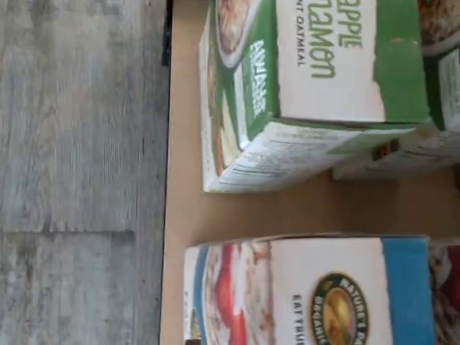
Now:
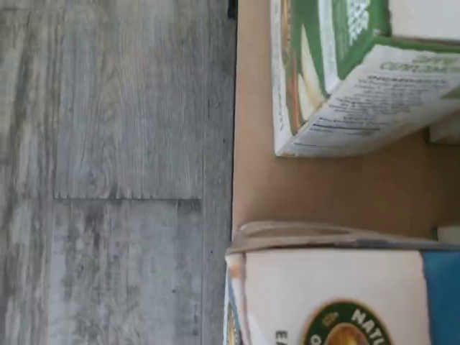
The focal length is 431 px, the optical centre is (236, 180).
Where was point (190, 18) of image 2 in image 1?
[126, 63]
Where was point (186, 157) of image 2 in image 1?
[120, 190]
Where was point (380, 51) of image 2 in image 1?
[274, 126]
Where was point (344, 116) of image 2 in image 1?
[256, 164]
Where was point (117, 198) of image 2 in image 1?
[51, 231]
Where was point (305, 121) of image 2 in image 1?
[226, 166]
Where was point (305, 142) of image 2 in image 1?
[228, 182]
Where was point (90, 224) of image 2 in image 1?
[23, 257]
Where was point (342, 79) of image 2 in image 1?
[250, 140]
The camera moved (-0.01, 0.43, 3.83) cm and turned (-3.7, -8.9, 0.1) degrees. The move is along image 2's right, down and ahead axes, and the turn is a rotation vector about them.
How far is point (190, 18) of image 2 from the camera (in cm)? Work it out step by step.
Same point in image 1: (126, 63)
Lens distortion: small
Without the rotation = (126, 63) rotated by (3.7, 8.9, -0.1) degrees = (193, 36)
Shift in y = 36 - 18 = 18 px
Pixels from centre = 36 - 180 = -144 px
Depth = (focal length * move down - pixels from centre * move ahead) / shift = (431 * 0.43 - (-144) * 3.83) / 18 = (185.33 - (-551.52)) / 18 = 736.85 / 18 = 40.9 cm
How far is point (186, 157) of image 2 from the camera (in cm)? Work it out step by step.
Same point in image 1: (120, 190)
Lens distortion: small
Without the rotation = (120, 190) rotated by (3.7, 8.9, -0.1) degrees = (189, 162)
Shift in y = 162 - 157 = 5 px, too small to triangulate
Depth by eye ≈ 39.2 cm
